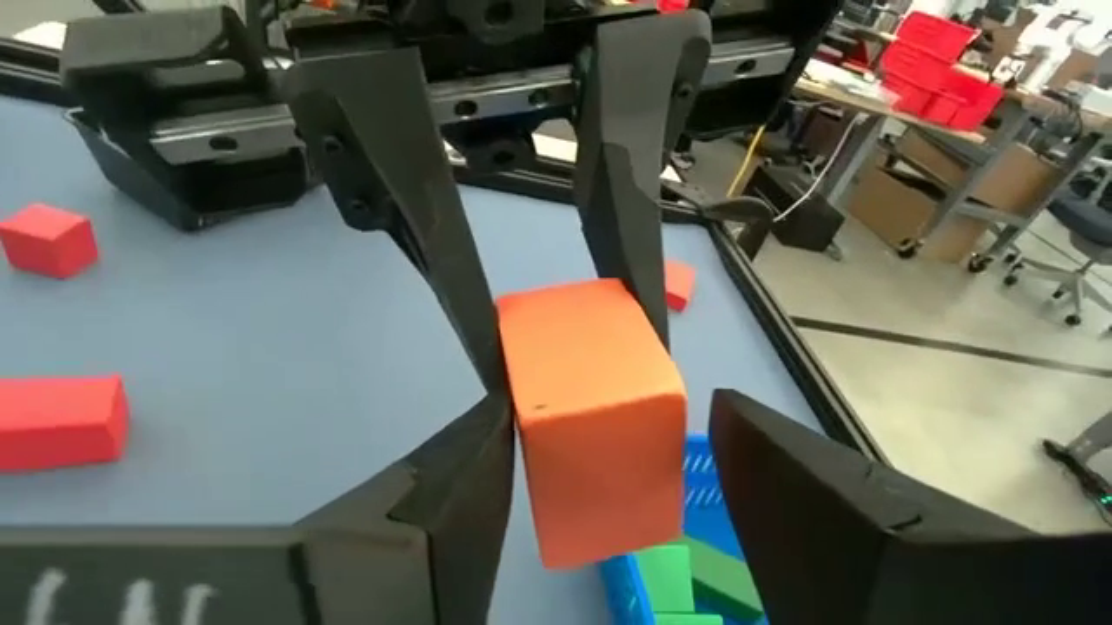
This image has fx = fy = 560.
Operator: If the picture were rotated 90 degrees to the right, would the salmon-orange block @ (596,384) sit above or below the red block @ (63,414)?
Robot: below
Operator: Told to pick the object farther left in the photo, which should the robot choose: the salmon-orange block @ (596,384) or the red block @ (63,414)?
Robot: the red block
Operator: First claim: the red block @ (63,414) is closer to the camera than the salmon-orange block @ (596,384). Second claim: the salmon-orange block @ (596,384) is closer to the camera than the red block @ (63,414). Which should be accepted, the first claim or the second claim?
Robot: the second claim
